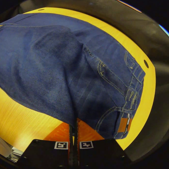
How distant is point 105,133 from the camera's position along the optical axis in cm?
15.2

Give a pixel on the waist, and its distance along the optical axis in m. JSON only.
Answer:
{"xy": [134, 88], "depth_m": 0.214}

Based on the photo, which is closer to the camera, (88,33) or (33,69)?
(33,69)

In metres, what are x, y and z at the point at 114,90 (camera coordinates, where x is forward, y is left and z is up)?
(0.185, -0.074, -0.017)

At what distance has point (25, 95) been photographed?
0.114 metres

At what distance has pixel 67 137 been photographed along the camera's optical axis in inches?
2.91

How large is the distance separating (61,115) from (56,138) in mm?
62

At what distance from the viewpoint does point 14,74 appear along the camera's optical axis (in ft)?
0.362

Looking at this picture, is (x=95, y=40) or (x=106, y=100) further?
(x=95, y=40)

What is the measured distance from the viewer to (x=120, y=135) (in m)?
0.162

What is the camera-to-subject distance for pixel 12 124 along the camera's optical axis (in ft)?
0.305

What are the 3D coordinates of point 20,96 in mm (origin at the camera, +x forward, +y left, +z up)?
(111, 120, -25)

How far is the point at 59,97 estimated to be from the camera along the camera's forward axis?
132mm

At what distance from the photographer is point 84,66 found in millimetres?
169

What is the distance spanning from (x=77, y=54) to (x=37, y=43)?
0.098 m

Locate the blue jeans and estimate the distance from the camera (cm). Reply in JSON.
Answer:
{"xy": [48, 71], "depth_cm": 13.4}

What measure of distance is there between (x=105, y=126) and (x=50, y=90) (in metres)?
0.151

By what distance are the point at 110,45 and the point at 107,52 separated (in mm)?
51

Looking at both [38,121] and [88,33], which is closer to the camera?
[38,121]
